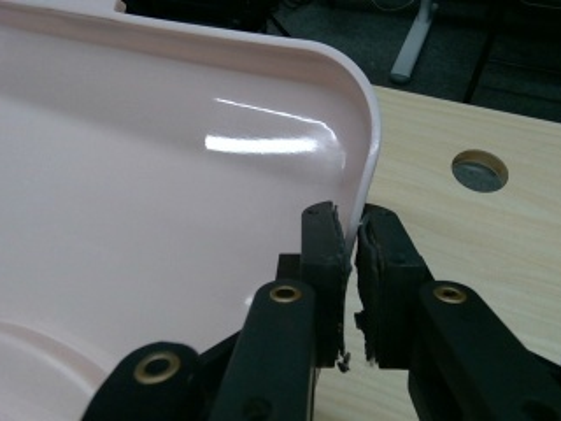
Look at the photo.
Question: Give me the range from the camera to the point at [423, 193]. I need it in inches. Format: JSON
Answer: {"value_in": 12.7}

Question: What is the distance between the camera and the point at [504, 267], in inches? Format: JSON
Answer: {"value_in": 10.9}

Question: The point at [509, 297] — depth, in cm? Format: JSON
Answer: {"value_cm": 26.5}

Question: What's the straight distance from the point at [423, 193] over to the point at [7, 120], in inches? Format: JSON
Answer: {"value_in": 11.4}

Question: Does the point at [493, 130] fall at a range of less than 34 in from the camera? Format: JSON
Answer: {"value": true}

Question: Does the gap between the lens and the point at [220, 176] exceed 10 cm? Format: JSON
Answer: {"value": true}

